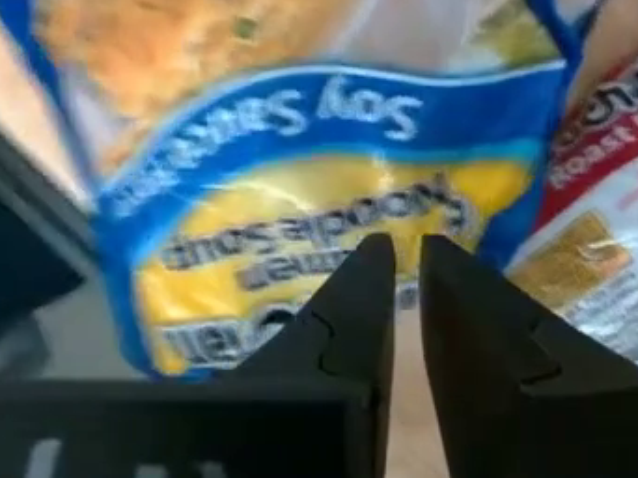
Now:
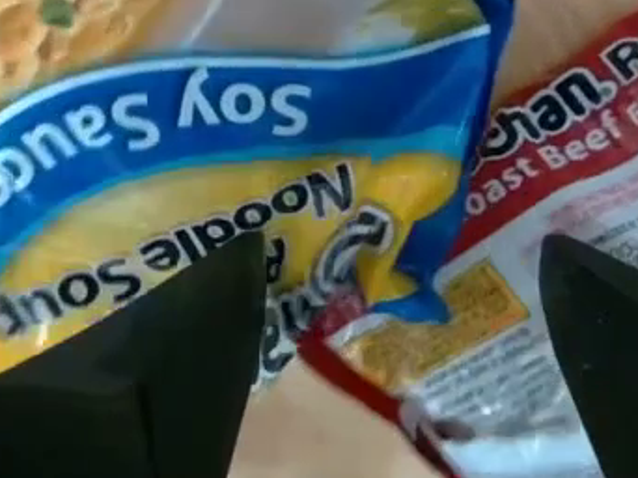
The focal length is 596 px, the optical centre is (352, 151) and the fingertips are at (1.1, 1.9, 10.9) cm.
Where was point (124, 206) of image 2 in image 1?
[274, 178]
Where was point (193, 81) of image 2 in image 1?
[331, 83]
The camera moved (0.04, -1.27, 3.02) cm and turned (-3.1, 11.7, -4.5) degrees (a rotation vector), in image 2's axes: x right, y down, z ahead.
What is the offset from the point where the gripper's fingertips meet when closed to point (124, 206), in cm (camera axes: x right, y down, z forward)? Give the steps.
Match in image 1: (274, 178)
Lens distortion: small
Corrected for the turn = (274, 178) rotated by (3.1, -11.7, 4.5) degrees = (144, 135)
Disparity in y = 135 - 206 = -71 px
Pixels from centre = 135 - 151 = -16 px
Depth = (focal length * move down - pixels from centre * move ahead) / disparity = (596 * (-1.27) - (-16) * 3.02) / (-71) = (-756.92 - (-48.32)) / (-71) = -708.6 / (-71) = 10.0 cm
Right of the camera = (x - centre x) * depth / focal length = (124 - 352) * 10.0 / 596 = -3.8 cm
Down from the camera = (y - centre y) * depth / focal length = (206 - 151) * 10.0 / 596 = 0.9 cm
Offset = (right, down, depth) - fingertips = (-3.8, 0.9, 10.0) - (1.1, 1.9, 10.9) = (-4.9, -1.0, -0.9) cm
Is that point where the fingertips would close? maybe
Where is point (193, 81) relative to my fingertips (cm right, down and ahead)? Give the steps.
Match in image 1: (331, 83)
Lens distortion: small
Corrected for the turn = (331, 83) rotated by (3.1, -11.7, 4.5) degrees = (213, 41)
Disparity in y = 41 - 81 = -40 px
Pixels from centre = 41 - 151 = -110 px
Depth = (focal length * move down - pixels from centre * move ahead) / disparity = (596 * (-1.27) - (-110) * 3.02) / (-40) = (-756.92 - (-332.2)) / (-40) = -424.72 / (-40) = 10.6 cm
Right of the camera = (x - centre x) * depth / focal length = (193 - 352) * 10.6 / 596 = -2.8 cm
Down from the camera = (y - centre y) * depth / focal length = (81 - 151) * 10.6 / 596 = -1.2 cm
Offset = (right, down, depth) - fingertips = (-2.8, -1.2, 10.6) - (1.1, 1.9, 10.9) = (-3.9, -3.1, -0.3) cm
Is that point where the fingertips would close? no
